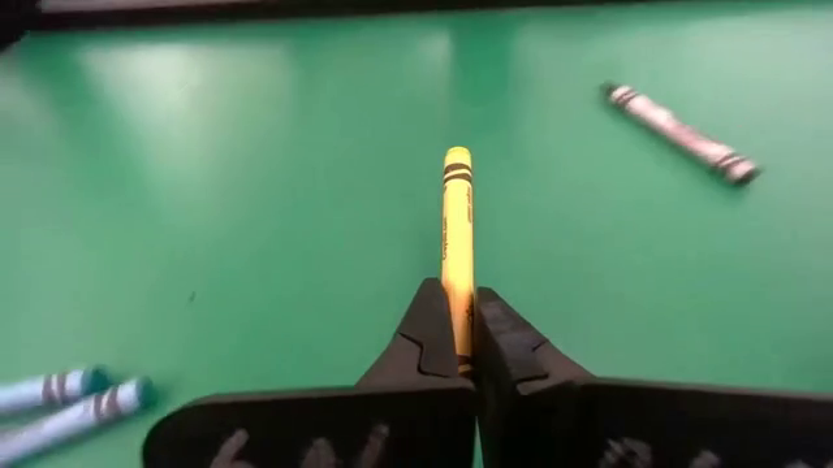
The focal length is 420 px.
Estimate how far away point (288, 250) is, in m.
0.17
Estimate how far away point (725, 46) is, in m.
0.26
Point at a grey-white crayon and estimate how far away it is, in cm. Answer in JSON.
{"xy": [677, 133], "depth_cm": 19.9}
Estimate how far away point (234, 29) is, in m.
0.31
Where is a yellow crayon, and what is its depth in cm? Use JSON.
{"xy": [454, 228], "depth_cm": 11.6}
